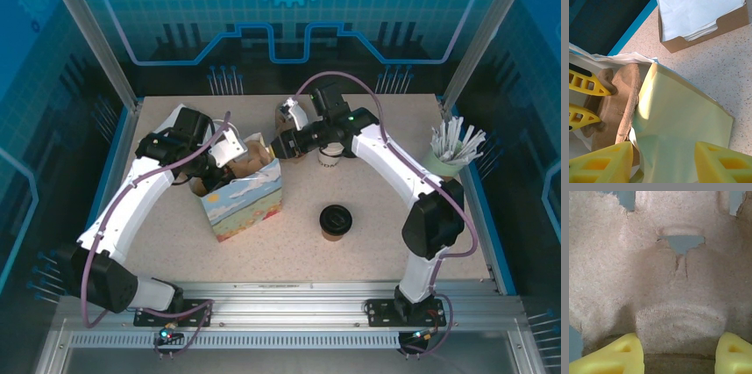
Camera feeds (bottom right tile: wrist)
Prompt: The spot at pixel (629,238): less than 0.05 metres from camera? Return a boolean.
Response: False

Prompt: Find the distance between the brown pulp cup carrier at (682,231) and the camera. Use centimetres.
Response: 9.7 centimetres, roughly.

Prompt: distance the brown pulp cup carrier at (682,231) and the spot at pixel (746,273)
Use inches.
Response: About 1.1 inches apart.

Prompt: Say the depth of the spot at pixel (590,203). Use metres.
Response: Approximately 0.088 metres.

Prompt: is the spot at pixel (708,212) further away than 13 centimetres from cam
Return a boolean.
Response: False

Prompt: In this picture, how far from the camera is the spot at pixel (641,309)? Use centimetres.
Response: Roughly 8.9 centimetres from the viewpoint.

